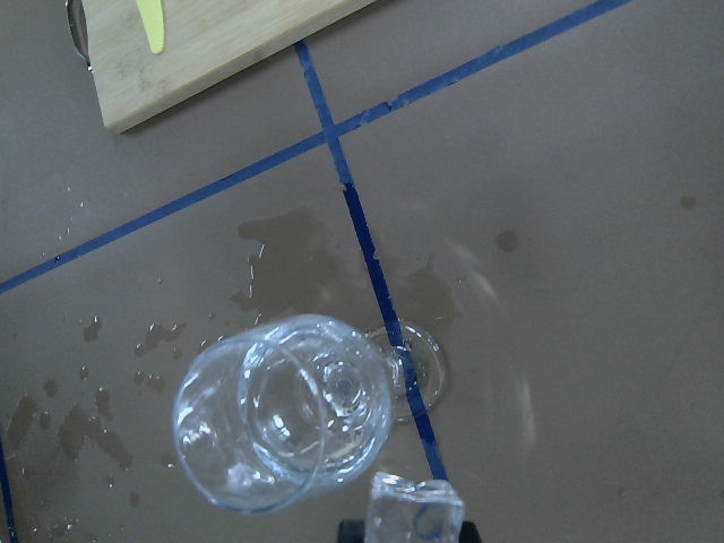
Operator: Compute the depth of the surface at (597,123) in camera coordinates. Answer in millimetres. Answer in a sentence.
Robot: The surface at (597,123) sits 340 millimetres from the camera.
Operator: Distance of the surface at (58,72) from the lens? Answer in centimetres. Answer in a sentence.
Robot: The surface at (58,72) is at a depth of 50.3 centimetres.
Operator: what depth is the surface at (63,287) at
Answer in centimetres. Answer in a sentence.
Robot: The depth of the surface at (63,287) is 47.9 centimetres.
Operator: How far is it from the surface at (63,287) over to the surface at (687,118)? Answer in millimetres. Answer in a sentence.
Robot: The estimated distance from the surface at (687,118) to the surface at (63,287) is 512 millimetres.
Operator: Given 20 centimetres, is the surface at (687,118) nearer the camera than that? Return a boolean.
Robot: False
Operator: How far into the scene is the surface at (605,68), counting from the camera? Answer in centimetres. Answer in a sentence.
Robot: Along the camera's viewing axis, the surface at (605,68) is 34.2 centimetres out.
